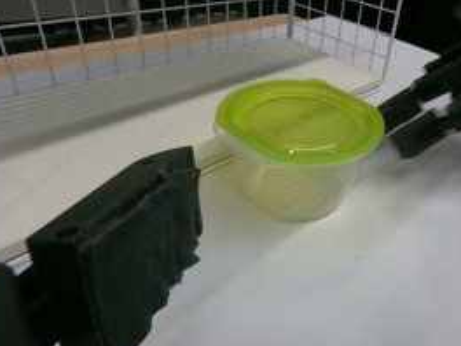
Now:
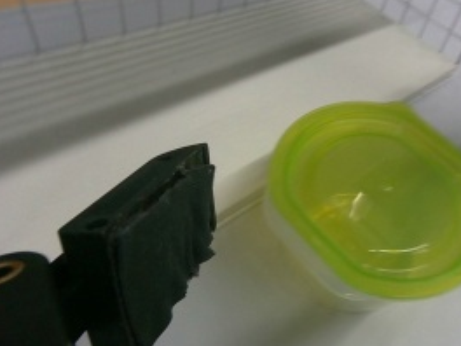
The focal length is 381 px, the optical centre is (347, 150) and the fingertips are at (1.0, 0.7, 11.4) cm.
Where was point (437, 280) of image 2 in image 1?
[343, 154]
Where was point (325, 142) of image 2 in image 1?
[259, 101]
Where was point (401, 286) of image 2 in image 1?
[319, 158]
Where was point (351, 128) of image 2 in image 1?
[279, 94]
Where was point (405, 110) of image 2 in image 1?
[320, 83]
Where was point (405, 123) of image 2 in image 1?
[320, 90]
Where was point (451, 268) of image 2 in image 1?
[352, 148]
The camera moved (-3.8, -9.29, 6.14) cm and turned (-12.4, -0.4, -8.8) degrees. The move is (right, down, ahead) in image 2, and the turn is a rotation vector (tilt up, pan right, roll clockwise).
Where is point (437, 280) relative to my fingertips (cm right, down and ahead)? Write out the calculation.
In image 1: (343, 154)
Lens distortion: small
Corrected for the turn = (343, 154) rotated by (12.4, 0.4, 8.8) degrees = (351, 70)
Parallax in y = 70 - 280 = -210 px
Pixels from centre = 70 - 150 = -80 px
Depth = (focal length × move down - pixels from centre × move ahead) / parallax = (381 × (-9.29) - (-80) × 6.14) / (-210) = (-3539.49 - (-491.2)) / (-210) = -3048.29 / (-210) = 14.5 cm
Right of the camera = (x - centre x) × depth / focal length = (437 - 347) × 14.5 / 381 = 3.4 cm
Down from the camera = (y - centre y) × depth / focal length = (280 - 150) × 14.5 / 381 = 4.9 cm
From the fingertips = (right, down, depth) - fingertips = (3.4, 4.9, 14.5) - (1.0, 0.7, 11.4) = (2.4, 4.2, 3.1) cm
If I closed now, would that point be between the fingertips? no
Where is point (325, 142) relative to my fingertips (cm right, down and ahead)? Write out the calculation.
In image 1: (259, 101)
Lens distortion: small
Corrected for the turn = (259, 101) rotated by (12.4, 0.4, 8.8) degrees = (272, 0)
Parallax in y = 0 - 142 = -142 px
Pixels from centre = 0 - 150 = -150 px
Depth = (focal length × move down - pixels from centre × move ahead) / parallax = (381 × (-9.29) - (-150) × 6.14) / (-142) = (-3539.49 - (-921)) / (-142) = -2618.49 / (-142) = 18.4 cm
Right of the camera = (x - centre x) × depth / focal length = (325 - 347) × 18.4 / 381 = -1.1 cm
Down from the camera = (y - centre y) × depth / focal length = (142 - 150) × 18.4 / 381 = -0.4 cm
From the fingertips = (right, down, depth) - fingertips = (-1.1, -0.4, 18.4) - (1.0, 0.7, 11.4) = (-2.1, -1.1, 7.0) cm
If I closed now, would that point be between the fingertips? no
